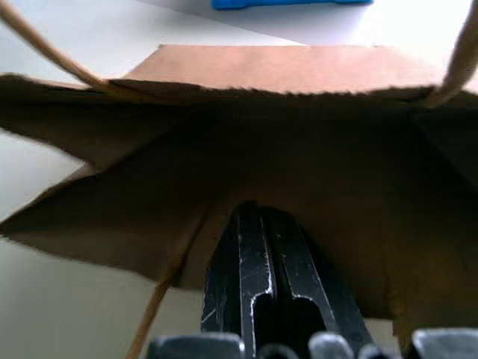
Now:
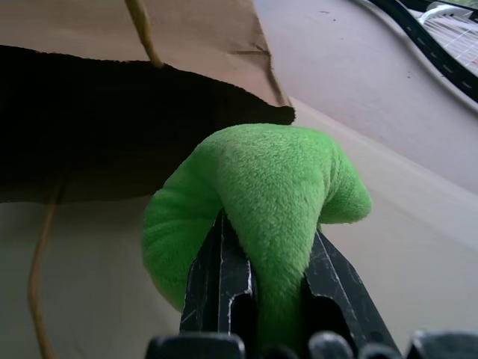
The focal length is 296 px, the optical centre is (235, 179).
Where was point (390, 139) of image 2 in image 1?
out of view
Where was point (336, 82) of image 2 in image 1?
out of view
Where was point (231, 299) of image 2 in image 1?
on the gripper
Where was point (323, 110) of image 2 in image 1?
out of view
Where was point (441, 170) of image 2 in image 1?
out of view
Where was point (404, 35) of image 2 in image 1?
out of view
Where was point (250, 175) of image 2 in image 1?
moved
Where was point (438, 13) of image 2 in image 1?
out of view
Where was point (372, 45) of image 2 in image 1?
out of view
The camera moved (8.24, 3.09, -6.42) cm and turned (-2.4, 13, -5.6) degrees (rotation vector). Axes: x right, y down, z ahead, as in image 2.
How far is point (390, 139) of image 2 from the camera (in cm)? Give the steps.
Same point in image 1: out of view, so can't triangulate
Depth by eye ≈ 27.9 cm
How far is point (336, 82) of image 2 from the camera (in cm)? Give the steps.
Same point in image 1: out of view, so can't triangulate
Depth by eye ≈ 32.0 cm
